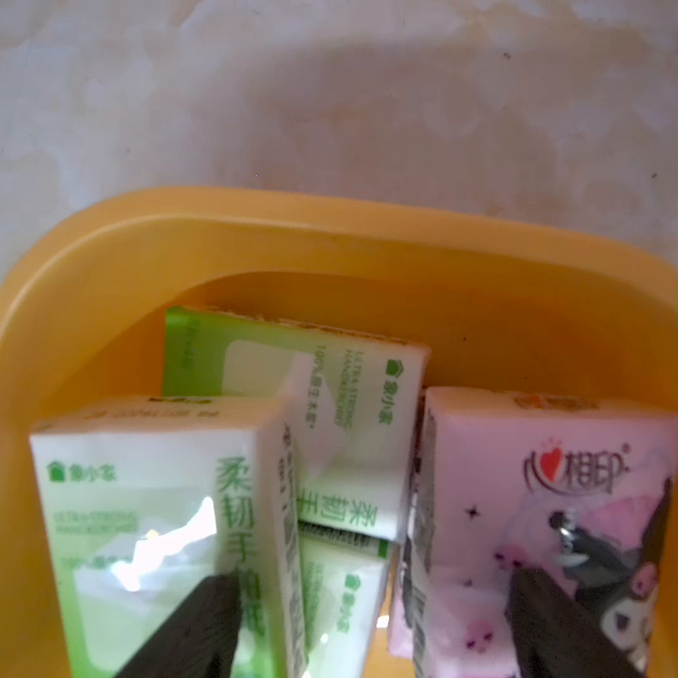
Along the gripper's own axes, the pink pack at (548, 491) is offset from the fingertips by 3.5 cm right, 2.9 cm up and 0.4 cm forward.
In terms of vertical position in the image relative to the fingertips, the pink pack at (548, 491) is further up.
